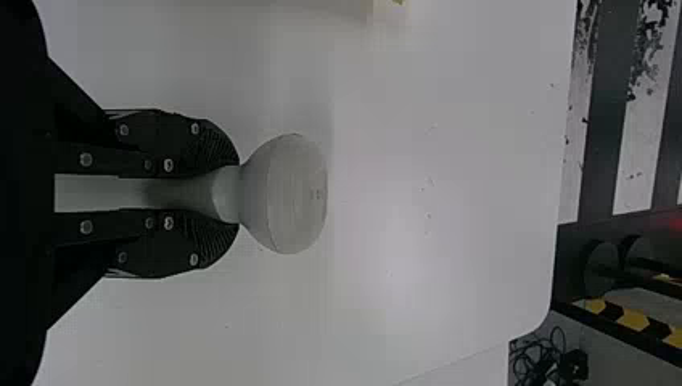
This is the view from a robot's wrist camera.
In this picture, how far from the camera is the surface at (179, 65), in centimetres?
It's 24.0 centimetres away.
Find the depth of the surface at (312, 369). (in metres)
I'd estimate 0.323 metres.
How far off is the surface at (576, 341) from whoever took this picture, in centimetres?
Roughly 196.4 centimetres from the viewpoint.
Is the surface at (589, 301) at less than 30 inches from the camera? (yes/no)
no
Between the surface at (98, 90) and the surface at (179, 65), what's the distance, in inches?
It's about 2.0 inches.
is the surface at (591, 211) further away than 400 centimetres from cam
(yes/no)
no
